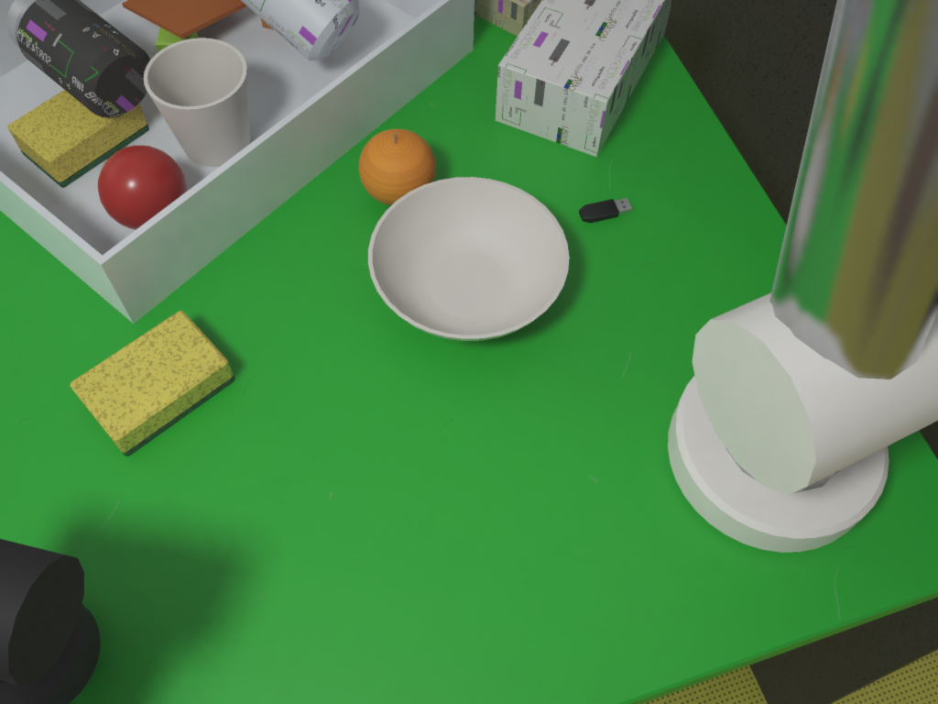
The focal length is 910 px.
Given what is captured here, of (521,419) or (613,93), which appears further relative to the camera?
(613,93)

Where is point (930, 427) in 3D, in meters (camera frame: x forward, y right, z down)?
(0.870, 0.440, 0.072)

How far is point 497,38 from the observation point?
2.818ft

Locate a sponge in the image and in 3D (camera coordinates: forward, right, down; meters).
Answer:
[153,382], at (0.631, -0.219, 0.021)

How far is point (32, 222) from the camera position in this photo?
2.251 ft

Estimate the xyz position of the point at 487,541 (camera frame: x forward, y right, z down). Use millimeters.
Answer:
(607, 13, 126)

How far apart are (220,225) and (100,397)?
0.163m

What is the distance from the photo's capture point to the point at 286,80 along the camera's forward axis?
821 mm

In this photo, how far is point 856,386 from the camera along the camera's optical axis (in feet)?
1.565

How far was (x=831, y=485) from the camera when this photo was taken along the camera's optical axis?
1.947 feet

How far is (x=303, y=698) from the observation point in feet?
1.817

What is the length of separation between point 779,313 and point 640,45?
36.8 centimetres

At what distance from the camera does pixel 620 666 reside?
567 millimetres

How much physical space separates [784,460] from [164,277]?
1.504 ft

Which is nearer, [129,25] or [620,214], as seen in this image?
[620,214]

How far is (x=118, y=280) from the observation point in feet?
2.129

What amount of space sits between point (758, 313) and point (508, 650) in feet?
0.845

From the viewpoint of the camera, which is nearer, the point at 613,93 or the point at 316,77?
the point at 613,93

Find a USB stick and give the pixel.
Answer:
[605,210]
